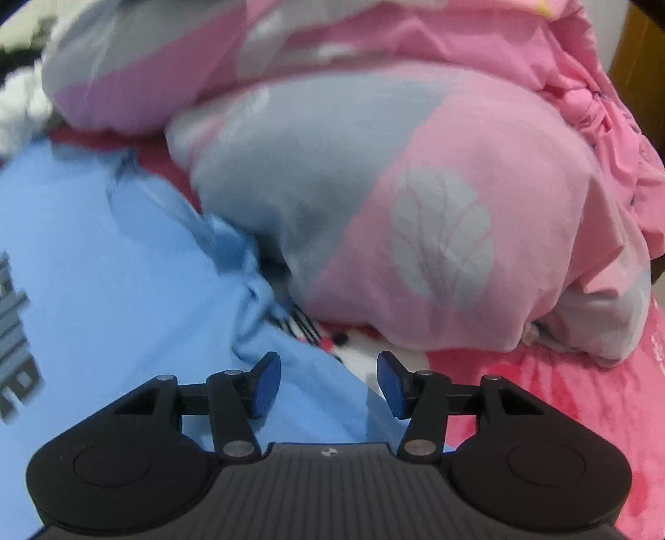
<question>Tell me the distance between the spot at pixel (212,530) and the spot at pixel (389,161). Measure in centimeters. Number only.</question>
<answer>13.2</answer>
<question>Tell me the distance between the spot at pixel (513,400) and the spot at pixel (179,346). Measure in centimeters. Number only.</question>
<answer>15.8</answer>
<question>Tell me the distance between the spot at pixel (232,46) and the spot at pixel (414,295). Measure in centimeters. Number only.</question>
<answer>21.7</answer>
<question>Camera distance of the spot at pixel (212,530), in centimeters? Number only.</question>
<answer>3.3</answer>
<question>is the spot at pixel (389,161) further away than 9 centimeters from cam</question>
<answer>yes</answer>
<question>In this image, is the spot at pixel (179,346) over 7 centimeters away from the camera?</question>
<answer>yes</answer>
